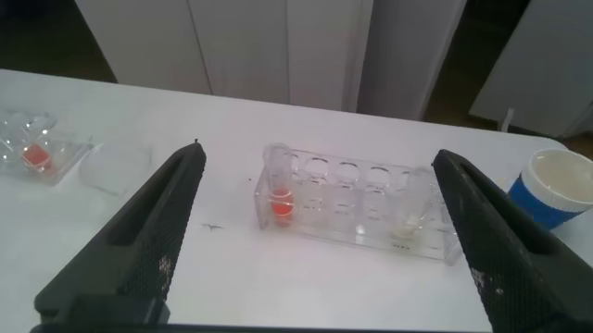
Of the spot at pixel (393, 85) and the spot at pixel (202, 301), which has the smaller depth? That's the spot at pixel (202, 301).
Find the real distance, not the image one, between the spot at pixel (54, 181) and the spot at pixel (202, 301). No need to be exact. Approximately 304 millimeters.
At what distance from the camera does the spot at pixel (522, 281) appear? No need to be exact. 73 millimeters, roughly.
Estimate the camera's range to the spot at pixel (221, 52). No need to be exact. That's 1312 millimeters.
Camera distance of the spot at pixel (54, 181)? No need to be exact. The spot at pixel (54, 181) sits about 439 millimeters away.
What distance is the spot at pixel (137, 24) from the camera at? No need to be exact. Estimated at 1210 millimeters.
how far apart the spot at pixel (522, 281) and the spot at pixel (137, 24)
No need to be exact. Roughly 1467 millimeters in a straight line.
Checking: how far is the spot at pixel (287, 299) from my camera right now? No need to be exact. Estimated at 330 millimeters.
